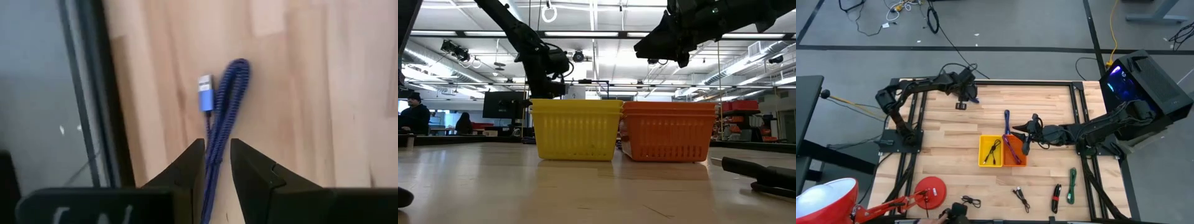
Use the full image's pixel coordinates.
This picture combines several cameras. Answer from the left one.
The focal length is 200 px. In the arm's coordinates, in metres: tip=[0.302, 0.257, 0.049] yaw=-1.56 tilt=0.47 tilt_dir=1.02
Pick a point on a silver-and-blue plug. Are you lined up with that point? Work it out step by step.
Silver-and-blue plug: pixel (205, 99)
Where the gripper would land: (241, 130)
Offset right in the image ≈ -0.025 m
Offset up in the image ≈ 0.025 m
Image right, in the arm's axes = (cos(yaw), sin(yaw)) = (cos(-1.56), sin(-1.56)) = (0.011, -1.000)
Image up, in the arm's axes = (-sin(yaw), cos(yaw)) = (1.000, 0.011)
Move = offset right × image right + offset up × image up = -0.025 × (0.011, -1.000) + 0.025 × (1.000, 0.011) = (0.025, 0.025) m
Goal = tip + move = (0.302, 0.257) + (0.025, 0.025) = (0.327, 0.282) m
Length of the move = √(0.025² + 0.025²) = 0.035 m
Lined up (within 0.02 m)? 0.035 ≥ 0.02, so no
